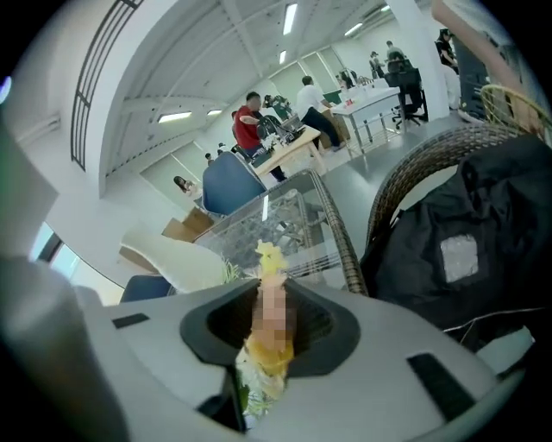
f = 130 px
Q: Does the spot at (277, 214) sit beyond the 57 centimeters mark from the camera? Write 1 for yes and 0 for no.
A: 0
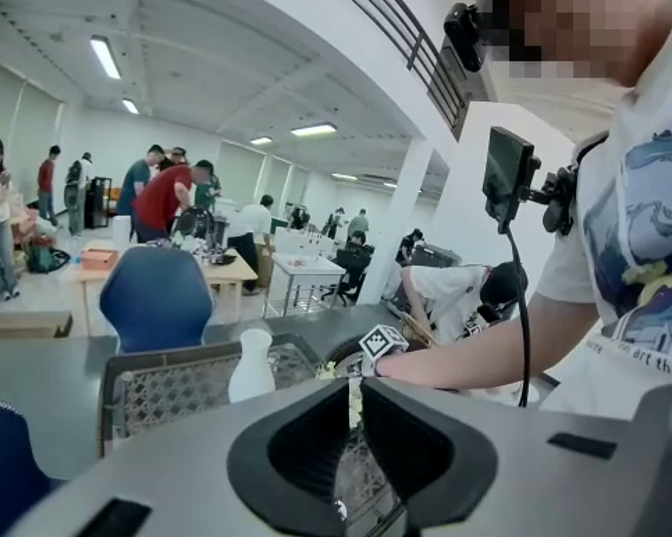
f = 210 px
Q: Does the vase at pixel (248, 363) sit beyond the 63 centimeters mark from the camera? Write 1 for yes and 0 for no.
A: 0
